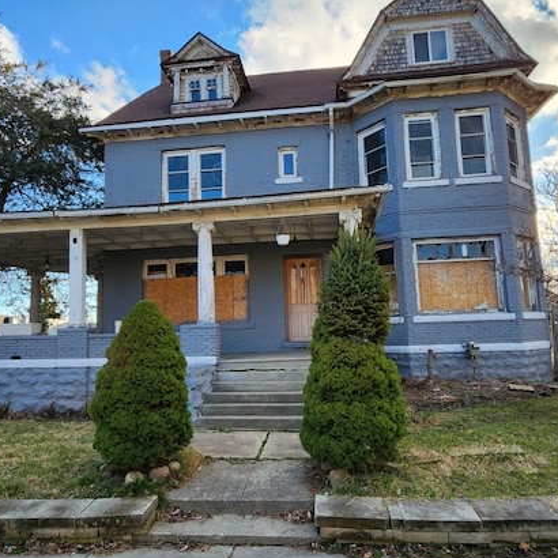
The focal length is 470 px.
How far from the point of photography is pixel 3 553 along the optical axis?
3669 mm

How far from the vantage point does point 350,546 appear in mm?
3666

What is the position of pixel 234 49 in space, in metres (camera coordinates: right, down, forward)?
(-1.26, -6.44, 13.35)

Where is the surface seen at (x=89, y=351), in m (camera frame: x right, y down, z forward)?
(-3.90, 1.49, 9.59)

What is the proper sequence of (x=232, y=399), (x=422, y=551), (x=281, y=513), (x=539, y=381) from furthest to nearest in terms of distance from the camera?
(x=539, y=381), (x=232, y=399), (x=281, y=513), (x=422, y=551)

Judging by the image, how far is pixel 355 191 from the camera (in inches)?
364

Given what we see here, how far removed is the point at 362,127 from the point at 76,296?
7945 mm

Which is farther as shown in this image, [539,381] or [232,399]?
[539,381]

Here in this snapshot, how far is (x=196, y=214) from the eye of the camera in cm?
975

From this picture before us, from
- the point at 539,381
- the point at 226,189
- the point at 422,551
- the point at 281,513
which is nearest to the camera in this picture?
the point at 422,551

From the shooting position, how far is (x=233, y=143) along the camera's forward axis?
12.6m

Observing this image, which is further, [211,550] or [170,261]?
[170,261]

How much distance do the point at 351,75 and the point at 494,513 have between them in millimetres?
10872

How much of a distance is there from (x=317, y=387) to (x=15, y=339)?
24.9 feet

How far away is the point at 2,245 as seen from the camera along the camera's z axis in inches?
460

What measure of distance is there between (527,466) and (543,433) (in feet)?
4.93

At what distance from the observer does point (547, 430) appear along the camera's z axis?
6.30m

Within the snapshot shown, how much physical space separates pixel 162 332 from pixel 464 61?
1070 cm

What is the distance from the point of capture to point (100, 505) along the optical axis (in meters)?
4.09

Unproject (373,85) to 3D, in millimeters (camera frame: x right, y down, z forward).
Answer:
(2304, -4750, 11721)

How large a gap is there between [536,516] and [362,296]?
2.44 meters

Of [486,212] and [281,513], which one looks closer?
[281,513]

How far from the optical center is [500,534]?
3682 mm
